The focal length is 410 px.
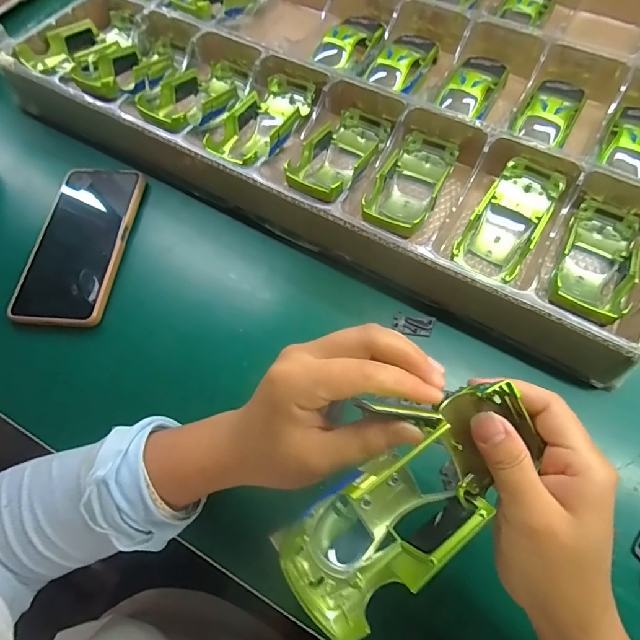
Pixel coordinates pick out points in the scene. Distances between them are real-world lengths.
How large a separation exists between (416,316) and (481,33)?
0.33 meters

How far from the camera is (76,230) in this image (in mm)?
492

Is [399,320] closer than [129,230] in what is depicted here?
Yes

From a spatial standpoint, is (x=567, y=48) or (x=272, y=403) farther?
(x=567, y=48)

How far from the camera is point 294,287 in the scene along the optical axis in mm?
367

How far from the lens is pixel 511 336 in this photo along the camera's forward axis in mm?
314

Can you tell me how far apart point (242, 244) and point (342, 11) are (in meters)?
0.32

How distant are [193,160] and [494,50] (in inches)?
13.45

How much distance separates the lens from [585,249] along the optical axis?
1.154 ft

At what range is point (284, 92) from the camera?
435mm

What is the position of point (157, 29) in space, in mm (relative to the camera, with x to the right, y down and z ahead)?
(-183, -328, 470)

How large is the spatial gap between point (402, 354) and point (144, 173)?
1.129 feet

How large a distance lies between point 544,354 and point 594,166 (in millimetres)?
164

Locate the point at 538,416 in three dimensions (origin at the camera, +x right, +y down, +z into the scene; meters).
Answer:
(0.106, 0.047, 0.196)

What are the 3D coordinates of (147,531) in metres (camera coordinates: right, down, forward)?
(-0.101, 0.124, 0.242)

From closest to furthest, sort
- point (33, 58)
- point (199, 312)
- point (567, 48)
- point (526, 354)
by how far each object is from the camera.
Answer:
point (526, 354) → point (199, 312) → point (567, 48) → point (33, 58)

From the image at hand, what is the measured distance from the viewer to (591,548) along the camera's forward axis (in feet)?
0.57

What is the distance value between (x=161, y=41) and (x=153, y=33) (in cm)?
1.1

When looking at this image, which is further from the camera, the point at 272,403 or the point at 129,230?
the point at 129,230

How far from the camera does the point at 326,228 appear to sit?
340 millimetres

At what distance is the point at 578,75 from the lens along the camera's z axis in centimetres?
42.0

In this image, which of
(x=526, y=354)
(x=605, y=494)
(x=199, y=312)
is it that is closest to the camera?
(x=605, y=494)

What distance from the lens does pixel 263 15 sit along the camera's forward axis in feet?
1.67
